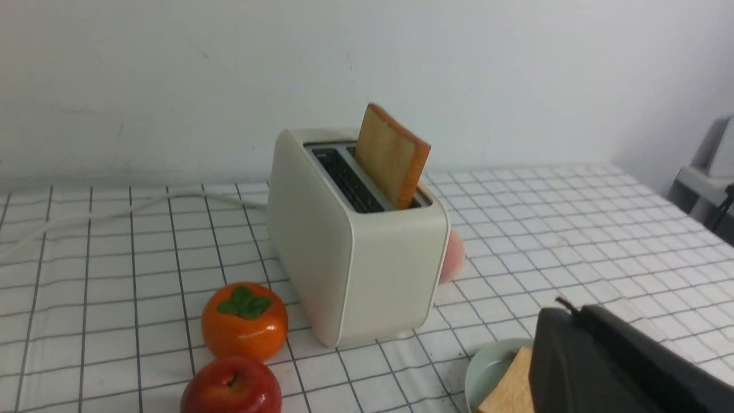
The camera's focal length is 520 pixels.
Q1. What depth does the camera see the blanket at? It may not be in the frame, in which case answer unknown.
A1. unknown

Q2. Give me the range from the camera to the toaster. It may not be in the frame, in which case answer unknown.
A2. about 18.5in

